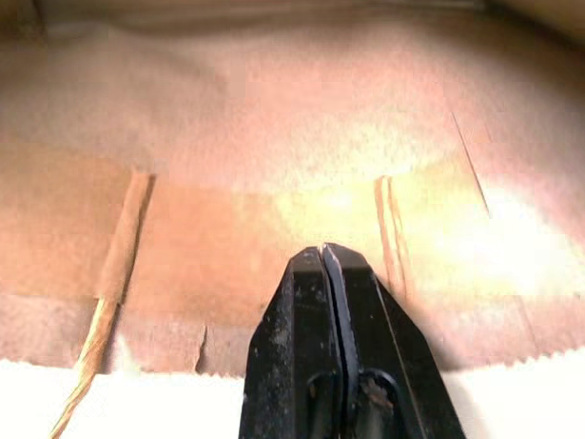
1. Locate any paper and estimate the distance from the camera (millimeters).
x=273, y=162, 125 millimetres
